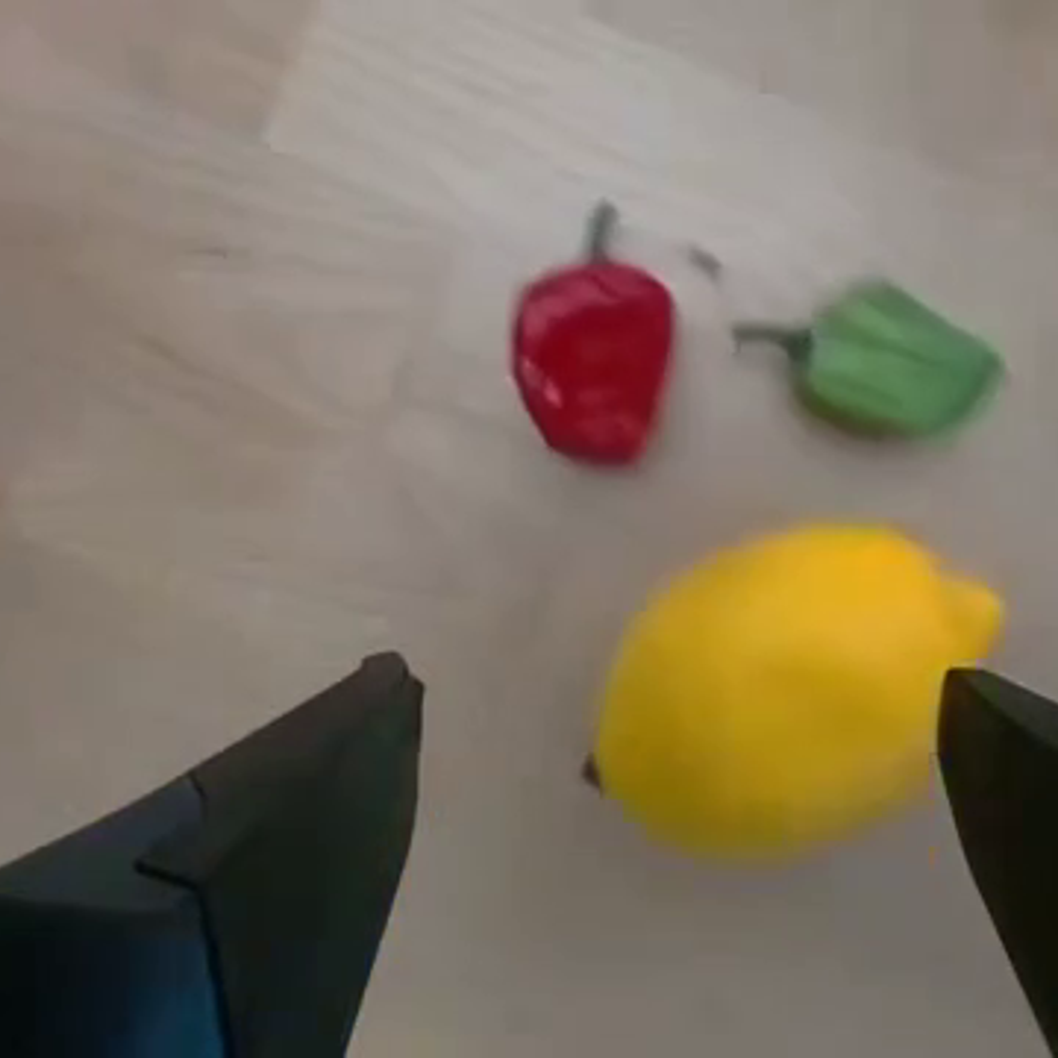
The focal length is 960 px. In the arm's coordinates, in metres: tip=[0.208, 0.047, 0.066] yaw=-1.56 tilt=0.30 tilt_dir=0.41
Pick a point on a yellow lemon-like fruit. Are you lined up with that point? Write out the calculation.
Yellow lemon-like fruit: at (786, 686)
Going straight down, the gripper lands at: (704, 637)
Error right in the picture: about 0.013 m
Error up in the picture: about -0.008 m
Picture right, in the arm's axes = (cos(yaw), sin(yaw)) = (cos(-1.56), sin(-1.56)) = (0.011, -1.000)
Picture up, in the arm's axes = (-sin(yaw), cos(yaw)) = (1.000, 0.011)
Move = error right * picture right + error up * picture up = 0.013 * (0.011, -1.000) + (-0.008) * (1.000, 0.011) = (-0.008, -0.013) m
New position = tip + move = (0.208, 0.047) + (-0.008, -0.013) = (0.200, 0.034) m
Length of the move = sqrt((-0.008)^2 + (-0.013)^2) = 0.015 m
Lined up (within 0.02 m)? 0.015 < 0.02, so yes
